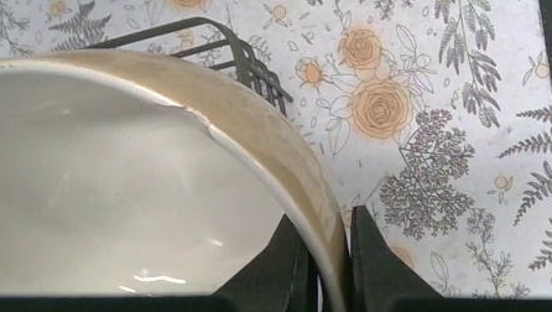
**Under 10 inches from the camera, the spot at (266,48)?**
No.

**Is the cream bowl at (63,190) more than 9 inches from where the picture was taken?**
No.

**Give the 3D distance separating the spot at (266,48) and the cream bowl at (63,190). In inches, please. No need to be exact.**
9 inches.

